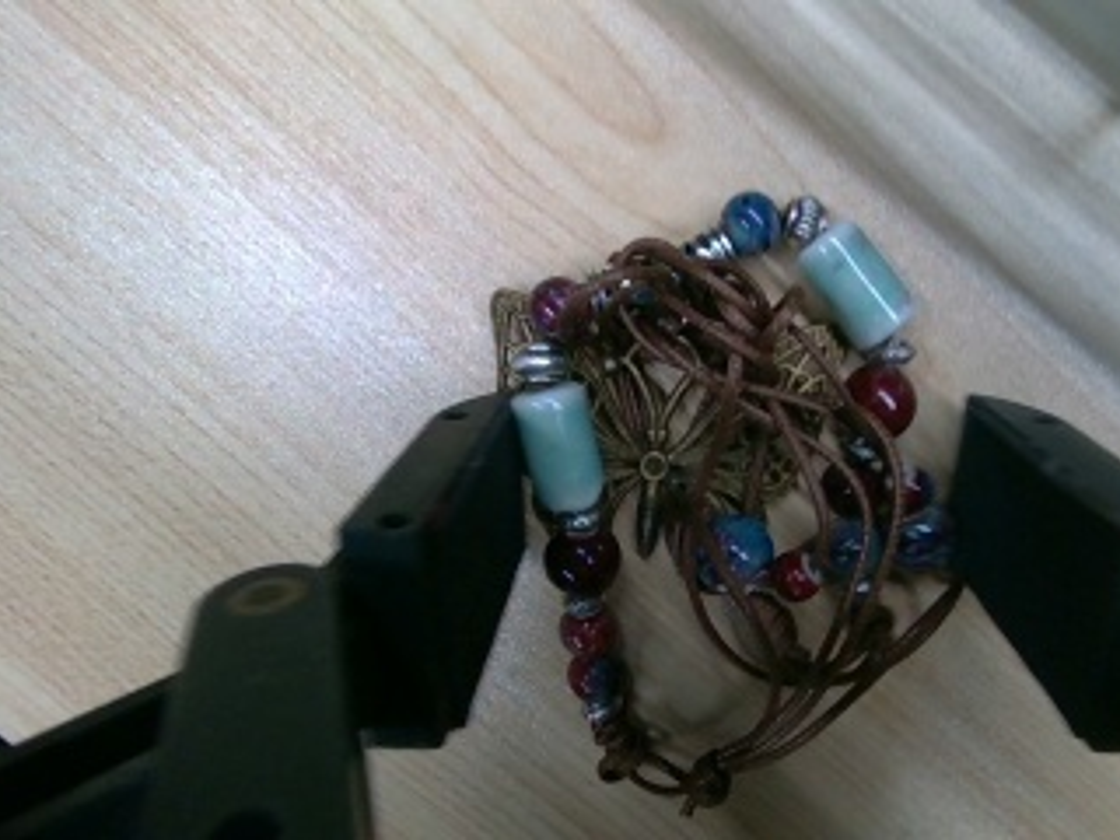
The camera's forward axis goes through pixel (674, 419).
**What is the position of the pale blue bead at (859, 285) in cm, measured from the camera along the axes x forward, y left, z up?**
(9.5, -2.3, 1.7)

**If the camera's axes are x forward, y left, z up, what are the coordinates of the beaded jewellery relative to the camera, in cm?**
(10.4, -0.2, 0.2)

